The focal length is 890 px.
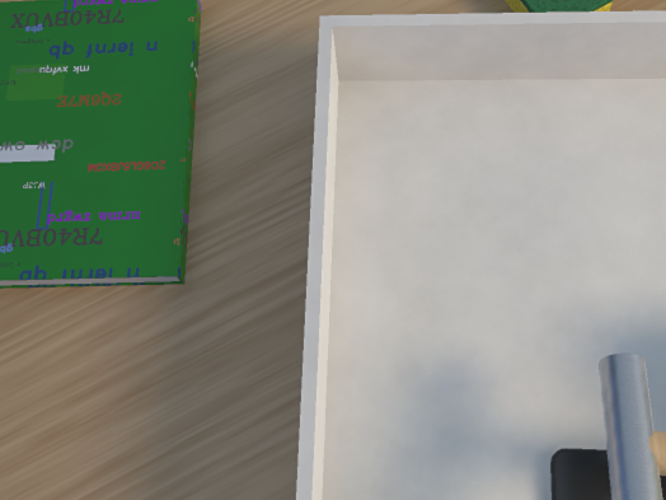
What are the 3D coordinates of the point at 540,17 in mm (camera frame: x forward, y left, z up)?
(625, -146, 163)

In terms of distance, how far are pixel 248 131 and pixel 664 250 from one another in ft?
1.052

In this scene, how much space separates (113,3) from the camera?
0.726 metres

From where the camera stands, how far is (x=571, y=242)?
0.639 metres

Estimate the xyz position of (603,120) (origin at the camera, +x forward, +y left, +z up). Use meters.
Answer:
(0.673, -0.204, 0.098)

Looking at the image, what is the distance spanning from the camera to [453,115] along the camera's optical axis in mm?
683

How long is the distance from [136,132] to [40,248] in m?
0.114

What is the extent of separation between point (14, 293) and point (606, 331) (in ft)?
1.407

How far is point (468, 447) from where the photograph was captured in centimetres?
59.2

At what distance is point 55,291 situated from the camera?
25.81 inches

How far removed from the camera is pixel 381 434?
1.963ft

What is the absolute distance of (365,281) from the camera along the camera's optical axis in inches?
25.15

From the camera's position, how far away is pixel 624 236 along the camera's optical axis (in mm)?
638

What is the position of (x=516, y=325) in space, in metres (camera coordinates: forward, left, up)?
(0.620, -0.128, -0.052)

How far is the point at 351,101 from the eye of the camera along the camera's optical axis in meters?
0.694
